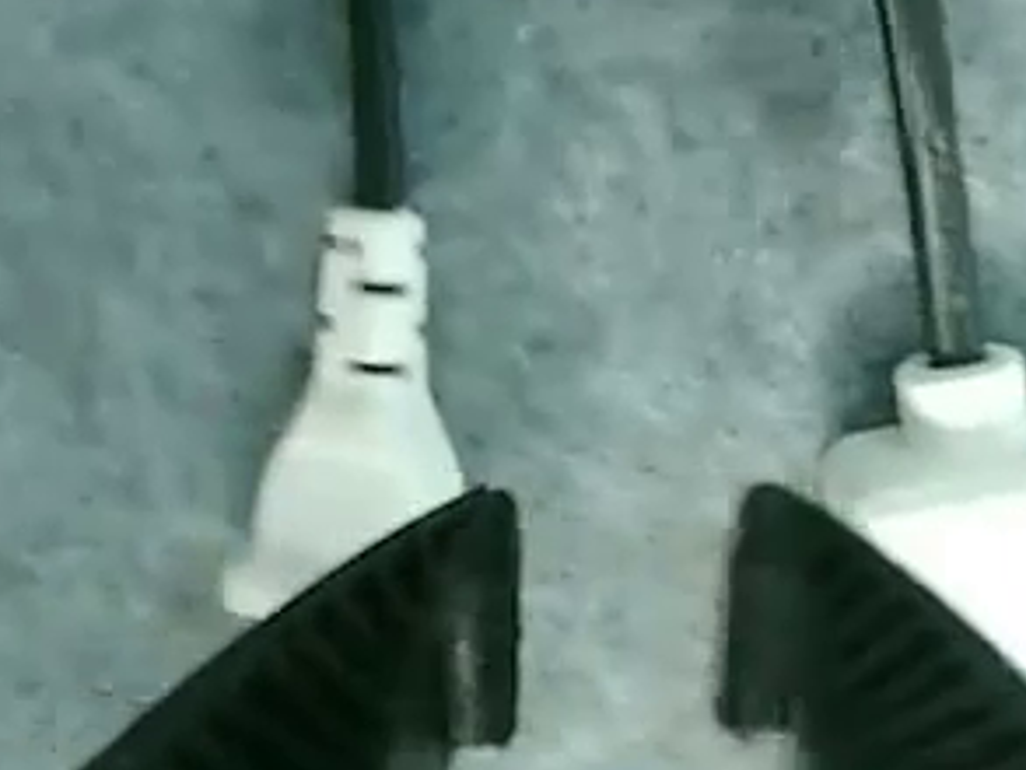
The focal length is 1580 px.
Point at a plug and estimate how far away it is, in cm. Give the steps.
Position in the image: (362, 460)
Edges: (295, 406), (454, 451)
Size in the image = sqrt((454 - 295)^2 + (451 - 406)^2) = 165 px
Actual size: about 1.6 cm
Distance from the camera = focal length * actual size / size in the image = 1580 * 1.6 / 165 = 15.3 cm
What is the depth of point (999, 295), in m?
0.149
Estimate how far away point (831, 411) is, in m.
0.152
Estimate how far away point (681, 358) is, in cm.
15.0
